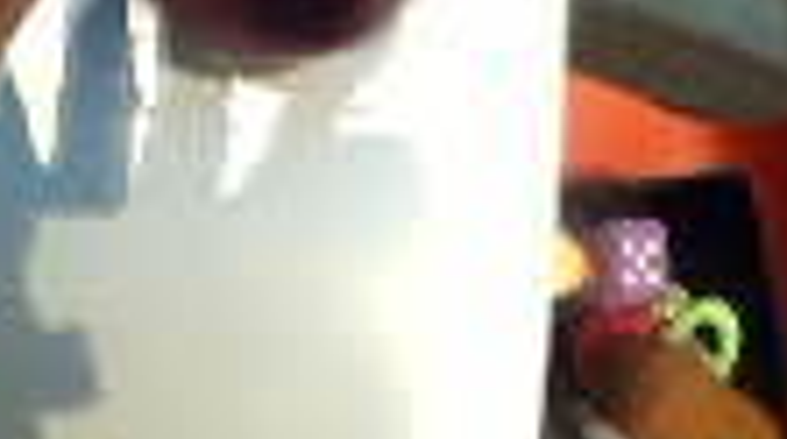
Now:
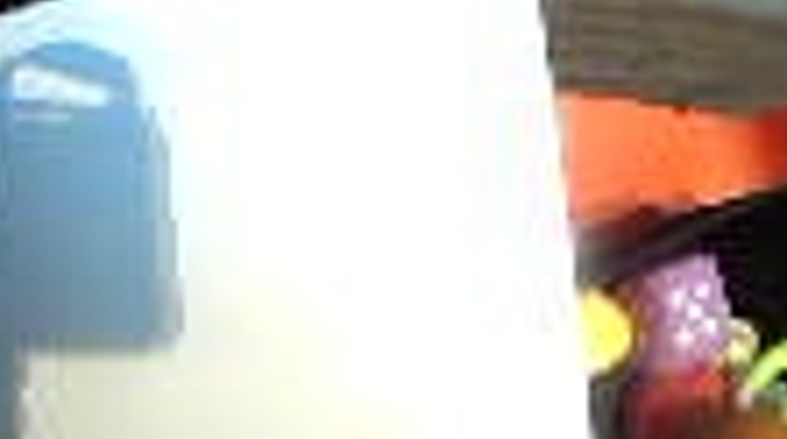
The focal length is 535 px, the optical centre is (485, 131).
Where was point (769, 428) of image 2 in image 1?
[688, 364]
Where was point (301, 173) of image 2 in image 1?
[433, 11]
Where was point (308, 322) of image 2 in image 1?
[423, 84]
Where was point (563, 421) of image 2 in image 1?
[544, 182]
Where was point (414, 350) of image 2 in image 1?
[474, 115]
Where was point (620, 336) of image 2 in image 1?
[578, 270]
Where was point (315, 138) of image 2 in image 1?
out of view
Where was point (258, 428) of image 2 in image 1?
[385, 133]
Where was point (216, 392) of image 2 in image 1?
[367, 108]
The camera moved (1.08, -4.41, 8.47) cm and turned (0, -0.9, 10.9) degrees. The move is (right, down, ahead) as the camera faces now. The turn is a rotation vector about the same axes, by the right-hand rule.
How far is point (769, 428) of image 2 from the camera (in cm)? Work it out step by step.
Same point in image 1: (688, 364)
Lens distortion: too large to triangulate
Estimated depth ≈ 27.7 cm
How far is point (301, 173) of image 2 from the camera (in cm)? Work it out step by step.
Same point in image 1: (433, 11)
Lens distortion: small
Without the rotation = (433, 11) rotated by (0, 0.9, -10.9) degrees = (420, 22)
Parallax in y = 22 - 173 = -151 px
Pixels from centre = 22 - 131 = -109 px
Depth = (focal length × move down - pixels from centre × move ahead) / parallax = (535 × (-4.41) - (-109) × 8.47) / (-151) = (-2359.35 - (-923.23)) / (-151) = -1436.12 / (-151) = 9.5 cm
